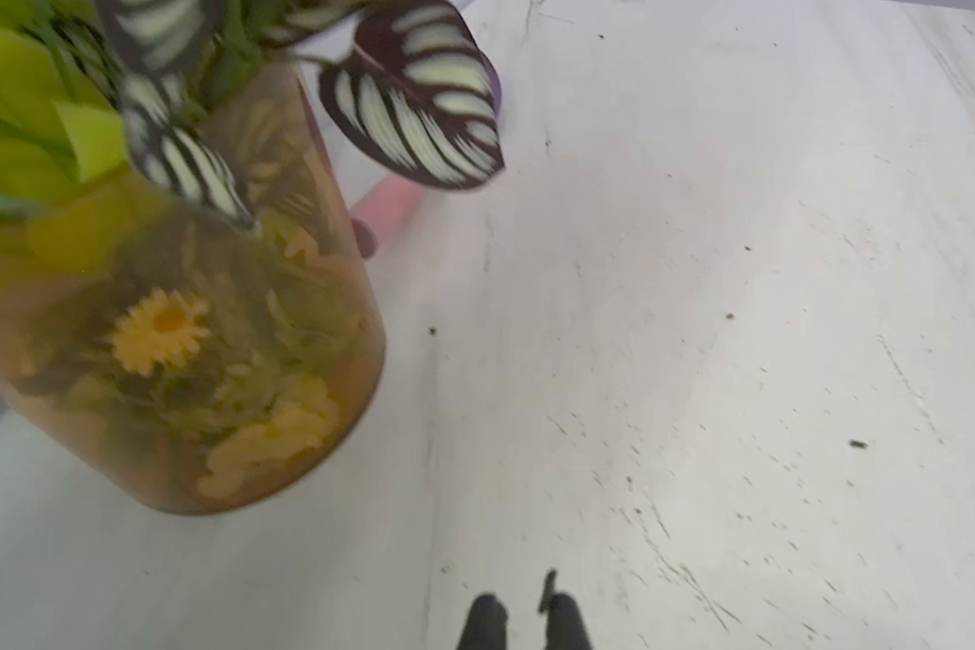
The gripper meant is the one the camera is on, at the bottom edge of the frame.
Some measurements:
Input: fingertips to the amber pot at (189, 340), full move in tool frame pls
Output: left: 0.116 m, down: 0.029 m, forward: 0.121 m
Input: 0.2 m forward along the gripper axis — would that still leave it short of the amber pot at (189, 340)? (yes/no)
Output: no
